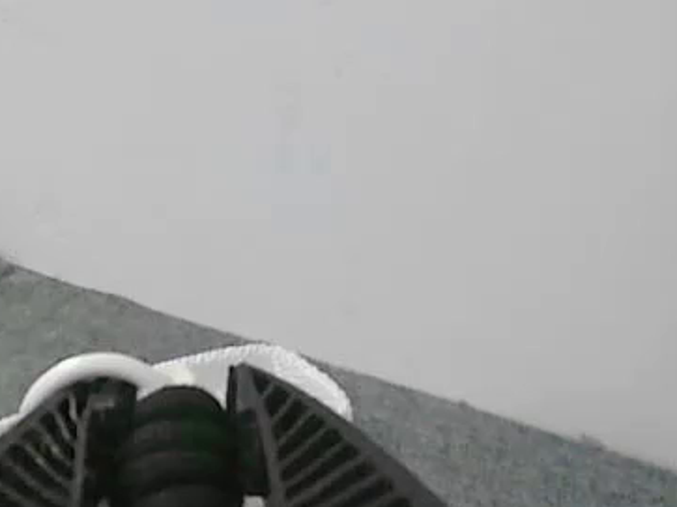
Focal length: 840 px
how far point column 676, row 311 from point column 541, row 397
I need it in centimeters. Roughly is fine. Straight line: 10 cm.
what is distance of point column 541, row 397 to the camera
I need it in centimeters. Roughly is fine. The camera is 55 cm from point column 541, row 397.
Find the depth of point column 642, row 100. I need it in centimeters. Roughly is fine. It's 44 cm away.
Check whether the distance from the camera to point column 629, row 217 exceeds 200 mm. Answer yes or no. Yes
